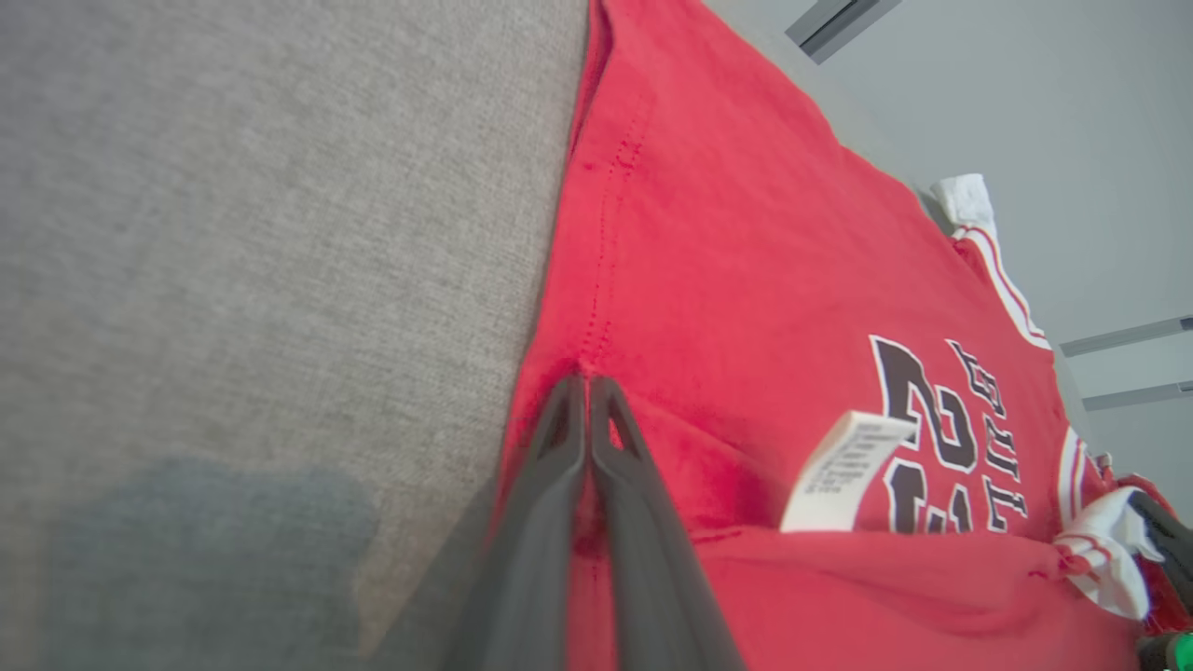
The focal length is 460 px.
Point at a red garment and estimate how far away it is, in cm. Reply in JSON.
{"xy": [764, 290], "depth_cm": 15.2}
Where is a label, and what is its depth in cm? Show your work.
Location: (859, 444)
Edge pixels: (807, 530), (880, 415)
Apparent span = sqrt((880 - 807)^2 + (530 - 415)^2) = 136 px
True span ≈ 3.3 cm
Distance = focal length * true span / apparent span = 460 * 3.3 / 136 = 11.2 cm
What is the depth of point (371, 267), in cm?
8.7
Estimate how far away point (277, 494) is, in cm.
7.2
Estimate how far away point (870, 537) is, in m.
0.122
